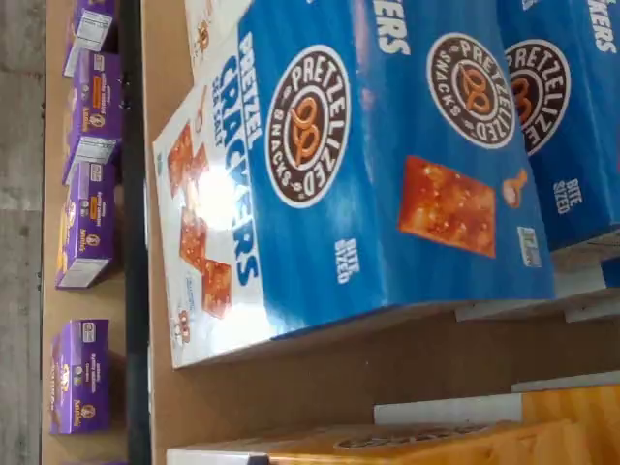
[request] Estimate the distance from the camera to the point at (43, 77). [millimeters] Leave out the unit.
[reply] 1093
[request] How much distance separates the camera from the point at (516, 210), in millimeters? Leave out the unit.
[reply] 193
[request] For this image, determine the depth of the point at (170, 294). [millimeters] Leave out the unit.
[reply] 340
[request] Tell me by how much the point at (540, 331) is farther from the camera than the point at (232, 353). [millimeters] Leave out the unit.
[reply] 226
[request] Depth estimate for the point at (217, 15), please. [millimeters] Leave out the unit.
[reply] 357
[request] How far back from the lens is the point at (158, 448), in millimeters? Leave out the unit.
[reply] 324
